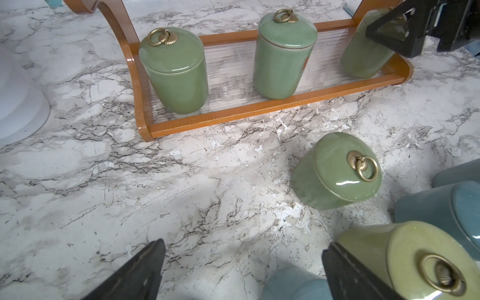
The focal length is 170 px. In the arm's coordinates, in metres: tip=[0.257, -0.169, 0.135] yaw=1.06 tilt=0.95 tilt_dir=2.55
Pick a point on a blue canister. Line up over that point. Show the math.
Blue canister: at (424, 204)
Where the gripper would land: (231, 246)
Gap right in the image ≈ 0.231 m
Gap up in the image ≈ 0.041 m
Image right, in the arm's axes = (cos(yaw), sin(yaw)) = (cos(1.06), sin(1.06)) = (0.489, 0.872)
Image up, in the arm's axes = (-sin(yaw), cos(yaw)) = (-0.872, 0.489)
Move = gap right × image right + gap up × image up = 0.231 × (0.489, 0.872) + 0.041 × (-0.872, 0.489) = (0.077, 0.221) m
Goal = tip + move = (0.257, -0.169) + (0.077, 0.221) = (0.334, 0.052) m
Distance to move = √(0.077² + 0.221²) = 0.234 m
Lined up to begin with (within 0.02 m)? 0.234 ≥ 0.02, so no
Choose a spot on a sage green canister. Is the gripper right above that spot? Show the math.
Sage green canister: at (337, 173)
Where the gripper would land: (231, 246)
Gap right in the image ≈ 0.098 m
Gap up in the image ≈ 0.060 m
Image right, in the arm's axes = (cos(yaw), sin(yaw)) = (cos(1.06), sin(1.06)) = (0.489, 0.872)
Image up, in the arm's axes = (-sin(yaw), cos(yaw)) = (-0.872, 0.489)
Move = gap right × image right + gap up × image up = 0.098 × (0.489, 0.872) + 0.060 × (-0.872, 0.489) = (-0.004, 0.115) m
Goal = tip + move = (0.257, -0.169) + (-0.004, 0.115) = (0.253, -0.054) m
Distance to move = √((-0.004)² + 0.115²) = 0.115 m
Lined up (within 0.02 m)? 0.115 ≥ 0.02, so no
